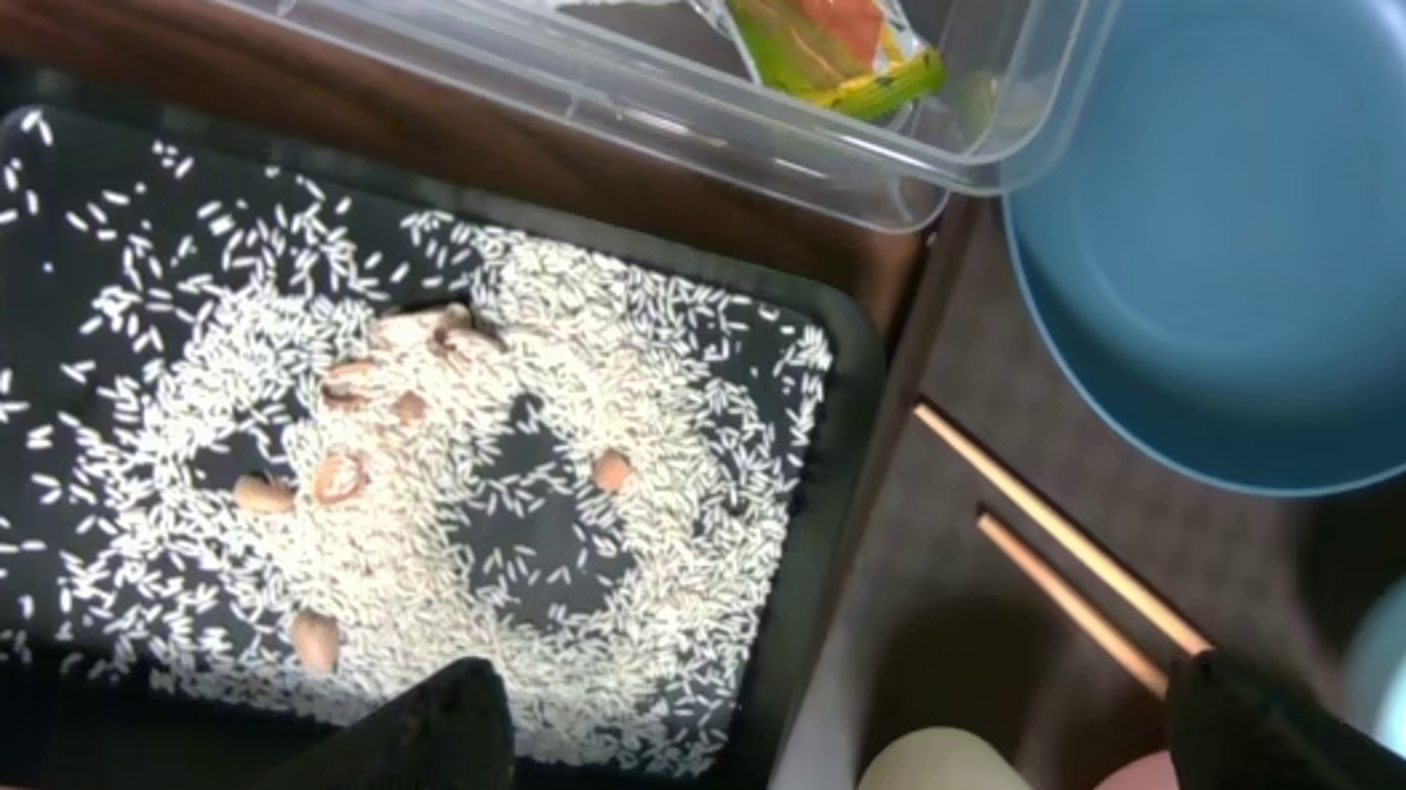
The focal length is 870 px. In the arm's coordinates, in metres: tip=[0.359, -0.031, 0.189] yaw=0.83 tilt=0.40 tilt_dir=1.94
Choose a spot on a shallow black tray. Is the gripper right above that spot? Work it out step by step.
Shallow black tray: at (124, 743)
Going straight down, the gripper lands at: (719, 435)
Error right in the image ≈ -0.178 m
Error up in the image ≈ -0.090 m
Image right, in the arm's axes = (cos(yaw), sin(yaw)) = (cos(0.83), sin(0.83)) = (0.675, 0.738)
Image up, in the arm's axes = (-sin(yaw), cos(yaw)) = (-0.738, 0.675)
Move = error right · image right + error up · image up = -0.178 · (0.675, 0.738) + (-0.090) · (-0.738, 0.675) = (-0.054, -0.192) m
Goal = tip + move = (0.359, -0.031) + (-0.054, -0.192) = (0.305, -0.223) m
Length of the move = √((-0.054)² + (-0.192)²) = 0.199 m
Lined up (within 0.02 m)? 0.199 ≥ 0.02, so no
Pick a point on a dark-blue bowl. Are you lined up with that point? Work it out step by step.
Dark-blue bowl: at (1303, 228)
Going straight down, the gripper lands at: (719, 435)
Error right in the image ≈ 0.209 m
Error up in the image ≈ 0.073 m
Image right, in the arm's axes = (cos(yaw), sin(yaw)) = (cos(0.83), sin(0.83)) = (0.675, 0.738)
Image up, in the arm's axes = (-sin(yaw), cos(yaw)) = (-0.738, 0.675)
Move = error right · image right + error up · image up = 0.209 · (0.675, 0.738) + 0.073 · (-0.738, 0.675) = (0.087, 0.204) m
Goal = tip + move = (0.359, -0.031) + (0.087, 0.204) = (0.446, 0.173) m
Length of the move = √(0.087² + 0.204²) = 0.222 m
Lined up (within 0.02 m)? 0.222 ≥ 0.02, so no
